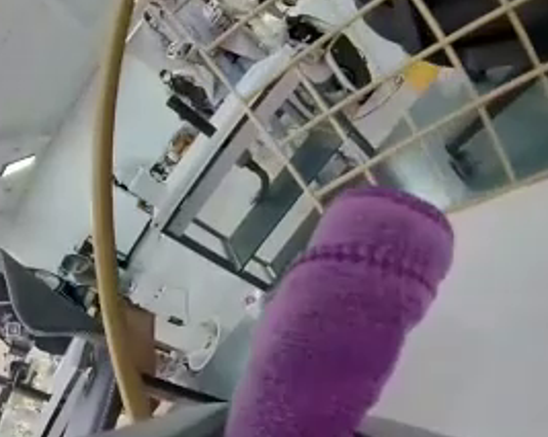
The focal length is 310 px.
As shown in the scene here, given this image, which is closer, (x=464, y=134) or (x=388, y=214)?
(x=388, y=214)

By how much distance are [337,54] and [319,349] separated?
232.4 centimetres

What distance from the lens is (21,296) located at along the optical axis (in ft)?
1.728

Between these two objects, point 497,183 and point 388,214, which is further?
point 497,183

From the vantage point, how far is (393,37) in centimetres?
50.7

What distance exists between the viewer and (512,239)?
5.21 inches

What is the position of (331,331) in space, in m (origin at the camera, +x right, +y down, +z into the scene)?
(0.013, 0.025, 0.066)

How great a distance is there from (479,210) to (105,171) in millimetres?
214

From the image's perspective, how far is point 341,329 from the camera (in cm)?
6.6

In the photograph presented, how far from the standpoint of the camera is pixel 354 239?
7.7 cm

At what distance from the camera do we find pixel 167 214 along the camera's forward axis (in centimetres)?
92.8

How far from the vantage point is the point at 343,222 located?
0.082m

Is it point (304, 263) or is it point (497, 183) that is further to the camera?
point (497, 183)

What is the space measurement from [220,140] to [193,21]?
859mm

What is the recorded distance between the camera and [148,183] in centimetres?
89.3

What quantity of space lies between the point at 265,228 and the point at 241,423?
1.040 m

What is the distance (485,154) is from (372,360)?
31.27 inches

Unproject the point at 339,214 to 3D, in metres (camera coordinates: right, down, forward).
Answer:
(0.018, -0.001, 0.085)

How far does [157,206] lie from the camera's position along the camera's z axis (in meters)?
0.917

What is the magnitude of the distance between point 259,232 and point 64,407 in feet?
3.628

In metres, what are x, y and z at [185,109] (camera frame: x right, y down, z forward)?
(-0.251, -0.317, 0.866)
